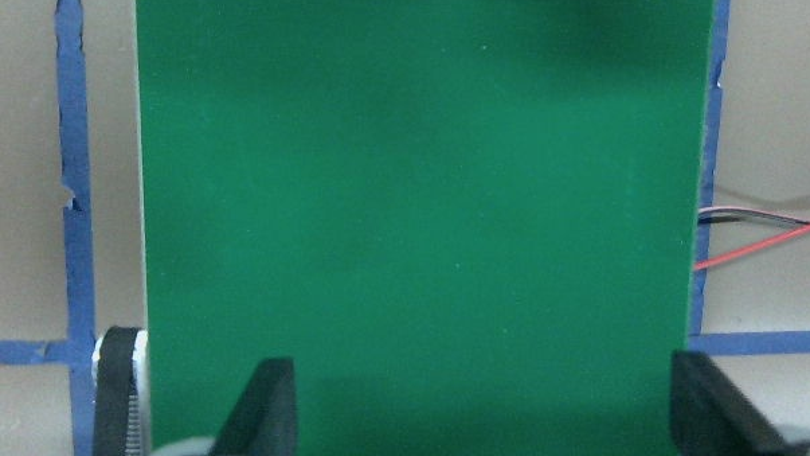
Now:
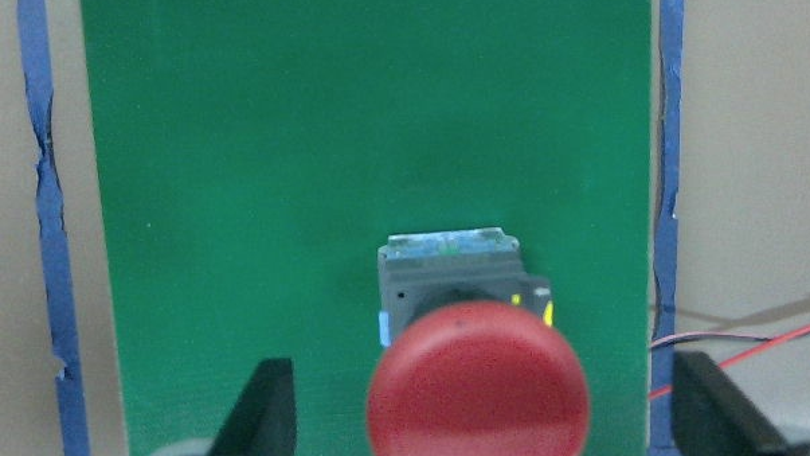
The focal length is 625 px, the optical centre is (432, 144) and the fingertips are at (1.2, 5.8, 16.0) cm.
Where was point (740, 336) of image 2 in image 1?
[780, 217]
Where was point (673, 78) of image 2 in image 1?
out of view
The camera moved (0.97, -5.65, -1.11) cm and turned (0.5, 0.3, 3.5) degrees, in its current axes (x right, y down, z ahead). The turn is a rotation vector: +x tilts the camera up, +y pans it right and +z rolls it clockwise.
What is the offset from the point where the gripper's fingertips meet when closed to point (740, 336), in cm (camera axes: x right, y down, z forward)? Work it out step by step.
Same point in image 1: (780, 217)
Lens distortion: small
Without the rotation = (780, 217) rotated by (-0.5, -0.3, -3.5) degrees = (780, 201)
Parallax in y = 201 - 336 = -135 px
Pixels from centre = 201 - 144 = 57 px
Depth = (focal length * move down - pixels from centre * move ahead) / parallax = (625 * (-5.65) - 57 * (-1.11)) / (-135) = (-3531.25 - (-63.27)) / (-135) = -3467.98 / (-135) = 25.7 cm
Right of the camera = (x - centre x) * depth / focal length = (740 - 432) * 25.7 / 625 = 12.7 cm
Down from the camera = (y - centre y) * depth / focal length = (336 - 144) * 25.7 / 625 = 7.9 cm
From the fingertips = (right, down, depth) - fingertips = (12.7, 7.9, 25.7) - (1.2, 5.8, 16.0) = (11.5, 2.1, 9.7) cm
Between the fingers? no
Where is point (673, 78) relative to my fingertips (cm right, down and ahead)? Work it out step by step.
Same point in image 1: out of view, so can't triangulate
Depth ~ 24.7 cm
Right of the camera = (x - centre x) * depth / focal length = (673 - 432) * 24.7 / 625 = 9.5 cm
Down from the camera = (y - centre y) * depth / focal length = (78 - 144) * 24.7 / 625 = -2.6 cm
From the fingertips = (right, down, depth) - fingertips = (9.5, -2.6, 24.7) - (1.2, 5.8, 16.0) = (8.3, -8.4, 8.7) cm
Between the fingers? no
